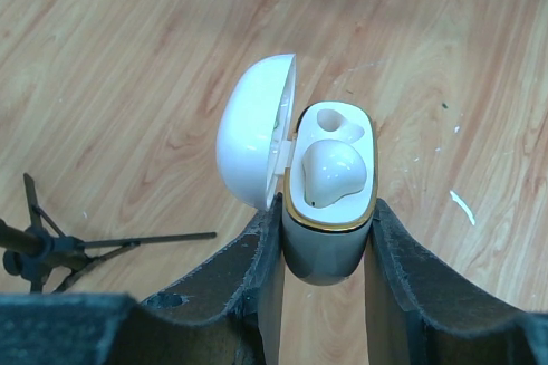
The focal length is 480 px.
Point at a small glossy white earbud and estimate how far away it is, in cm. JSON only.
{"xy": [335, 170], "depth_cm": 11.0}
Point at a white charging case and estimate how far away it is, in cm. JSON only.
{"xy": [259, 153], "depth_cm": 10.2}
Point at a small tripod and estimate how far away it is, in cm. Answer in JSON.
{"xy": [39, 251], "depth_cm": 33.2}
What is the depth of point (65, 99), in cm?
46.8
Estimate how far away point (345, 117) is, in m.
0.14
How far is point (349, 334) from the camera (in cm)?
36.9
